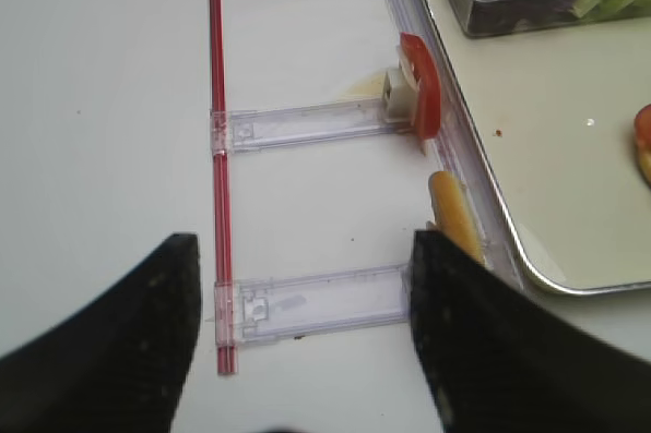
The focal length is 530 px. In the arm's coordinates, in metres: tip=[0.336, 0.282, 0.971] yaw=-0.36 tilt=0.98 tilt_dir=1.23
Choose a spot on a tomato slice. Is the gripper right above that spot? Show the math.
Tomato slice: pixel (426, 121)
Spot straight below the gripper: (312, 417)
Gap right in the picture ~ 0.081 m
Gap up in the picture ~ 0.173 m
Picture right, in the arm's axes = (cos(yaw), sin(yaw)) = (cos(-0.36), sin(-0.36)) = (0.936, -0.352)
Picture up, in the arm's axes = (-sin(yaw), cos(yaw)) = (0.352, 0.936)
Move = gap right * picture right + gap up * picture up = 0.081 * (0.936, -0.352) + 0.173 * (0.352, 0.936) = (0.137, 0.133) m
New position = tip + move = (0.336, 0.282) + (0.137, 0.133) = (0.473, 0.415) m
Distance to move = sqrt(0.137**2 + 0.133**2) = 0.191 m
Lined up (within 0.02 m)? 0.191 >= 0.02, so no
